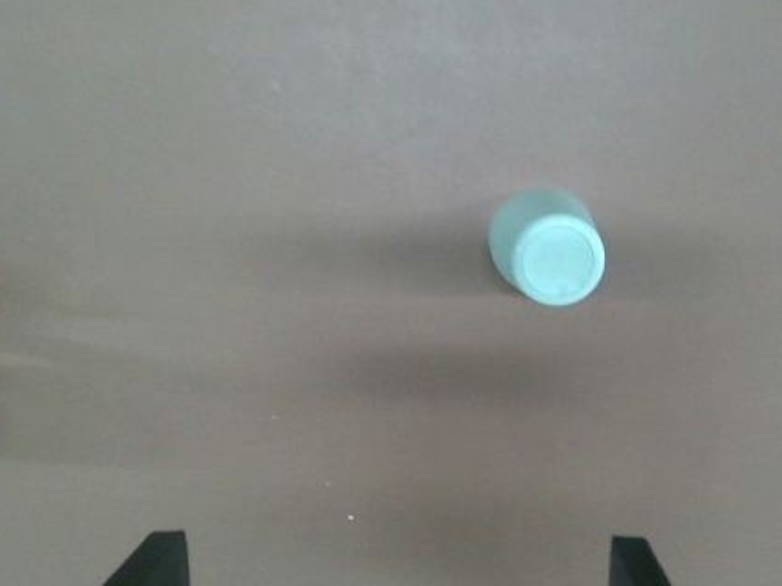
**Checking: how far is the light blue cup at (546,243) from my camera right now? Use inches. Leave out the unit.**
16.8

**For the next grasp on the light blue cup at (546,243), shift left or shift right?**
right

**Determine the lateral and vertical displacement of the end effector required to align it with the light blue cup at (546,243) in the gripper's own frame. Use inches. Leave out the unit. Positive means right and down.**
(2.7, -2.3)

